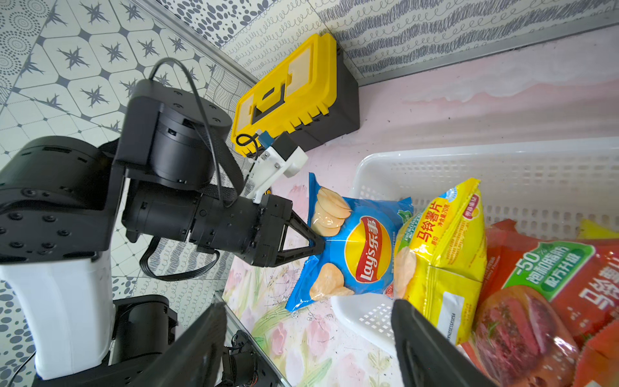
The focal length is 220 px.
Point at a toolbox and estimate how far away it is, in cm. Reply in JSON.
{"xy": [304, 101], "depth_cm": 45.6}
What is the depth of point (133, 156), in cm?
15.6
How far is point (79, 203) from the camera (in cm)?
14.7
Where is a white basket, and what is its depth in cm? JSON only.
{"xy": [549, 183], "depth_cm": 26.4}
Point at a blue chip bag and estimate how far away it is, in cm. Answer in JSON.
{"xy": [358, 253], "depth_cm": 26.7}
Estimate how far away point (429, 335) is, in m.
0.070
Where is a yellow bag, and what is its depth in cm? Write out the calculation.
Position in the image: (448, 243)
Opposite edges: (416, 257), (486, 263)
Size in the image = √((486 − 416)² + (263 − 257)²) = 70 px
Actual size ≈ 6.6 cm
Distance = focal length × actual size ÷ size in the image = 220 × 6.6 ÷ 70 = 20.7 cm
